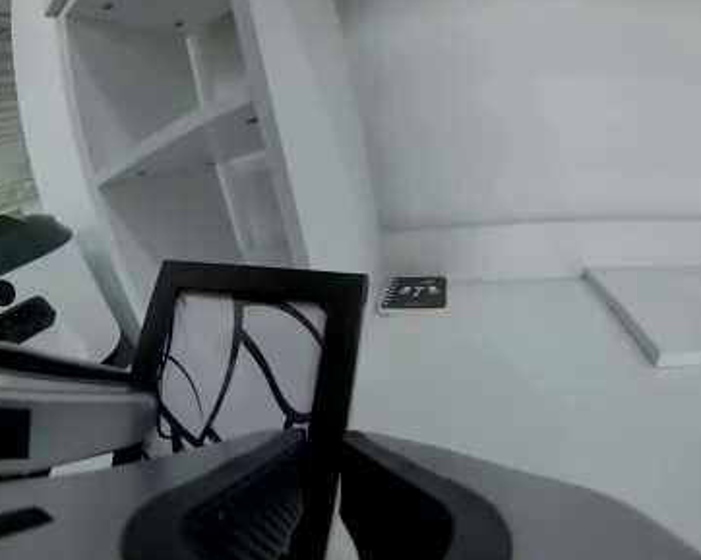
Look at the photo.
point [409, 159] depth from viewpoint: 40 centimeters.
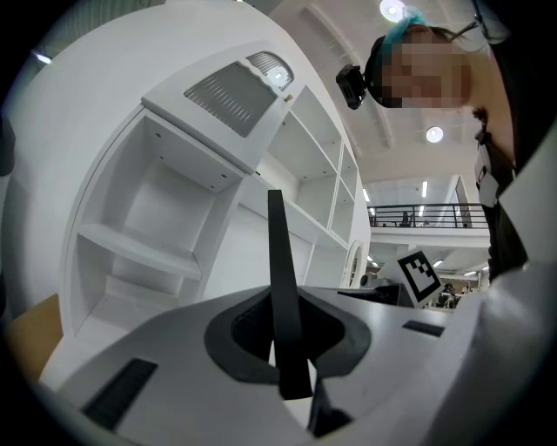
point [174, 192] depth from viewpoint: 37 centimeters.
